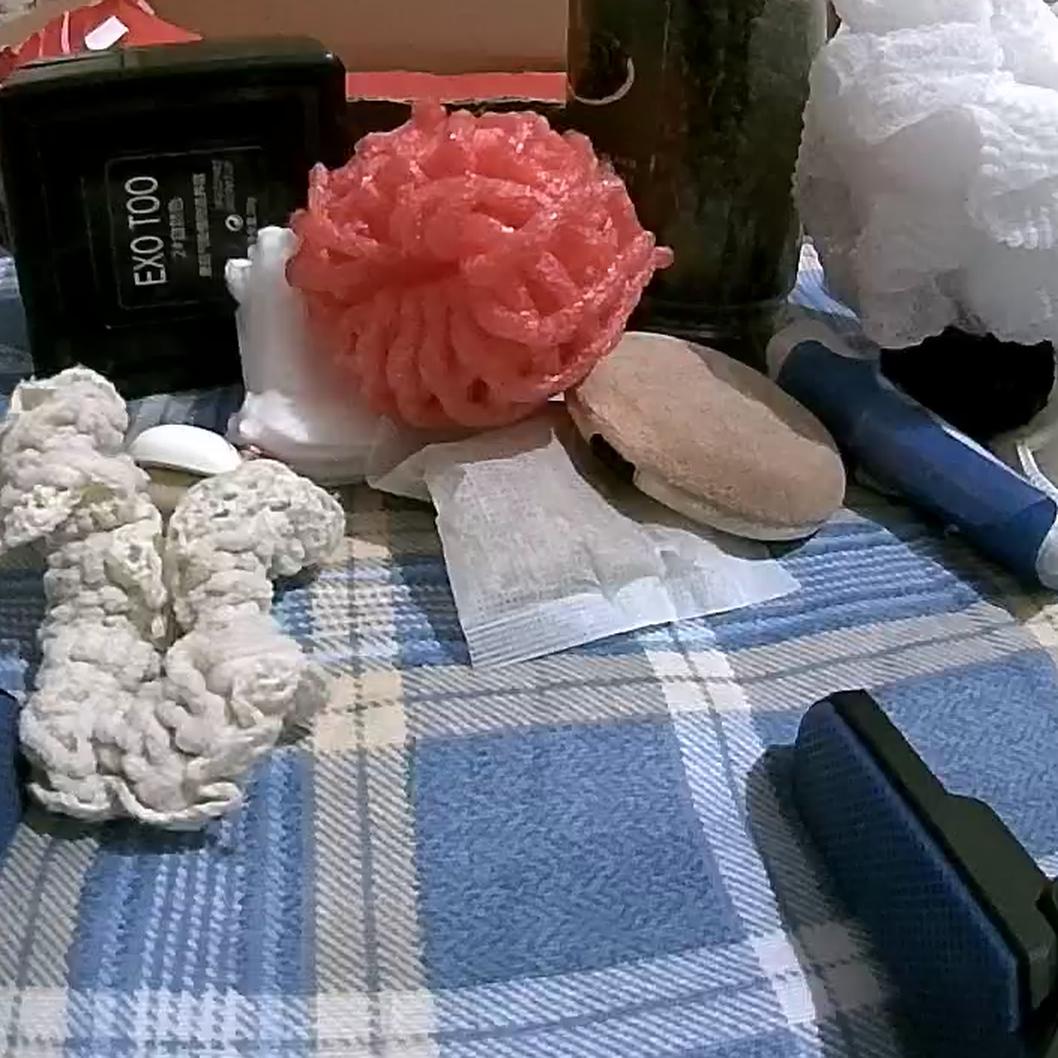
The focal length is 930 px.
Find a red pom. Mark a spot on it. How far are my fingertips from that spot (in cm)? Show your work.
Where the fingertips would meet: pixel (406, 676), depth ≈ 13.1 cm
Red pom: pixel (477, 258), depth ≈ 12.7 cm
Ahead = object depth − fingertip depth = 12.7 − 13.1 = -0.4 cm
Right of the fingertips ≈ 1.0 cm
Down from the fingertips ≈ -5.9 cm
Total distance = √(ahead² + right² + down²) = √((-0.4)² + 1.0² + (-5.9)²) = 6.0 cm
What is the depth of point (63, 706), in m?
0.101
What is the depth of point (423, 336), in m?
0.136
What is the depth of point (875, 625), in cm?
12.9
